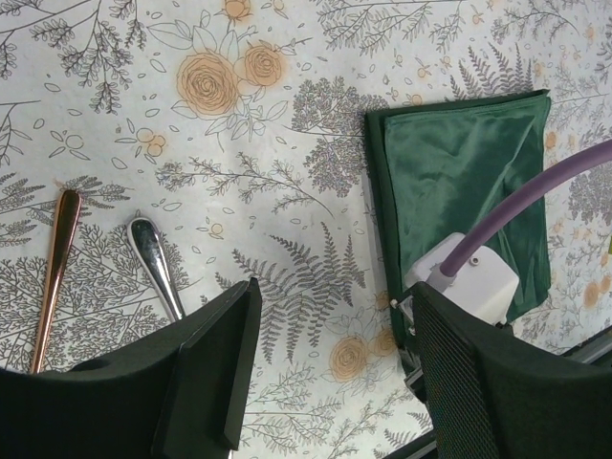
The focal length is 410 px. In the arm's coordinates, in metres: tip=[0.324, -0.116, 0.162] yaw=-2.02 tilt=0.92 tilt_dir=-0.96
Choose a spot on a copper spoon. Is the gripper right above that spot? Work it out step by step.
Copper spoon: at (68, 206)
Spot straight below the gripper: (212, 241)
Offset right in the picture: about -0.081 m
Offset up in the picture: about 0.025 m
Picture right, in the arm's axes = (cos(yaw), sin(yaw)) = (cos(-2.02), sin(-2.02)) = (-0.434, -0.901)
Picture up, in the arm's axes = (-sin(yaw), cos(yaw)) = (0.901, -0.434)
Move = offset right * picture right + offset up * picture up = -0.081 * (-0.434, -0.901) + 0.025 * (0.901, -0.434) = (0.058, 0.062) m
Goal = tip + move = (0.324, -0.116) + (0.058, 0.062) = (0.382, -0.054) m
Distance to move = sqrt(0.058^2 + 0.062^2) = 0.085 m
Lined up (within 0.02 m)? 0.085 >= 0.02, so no
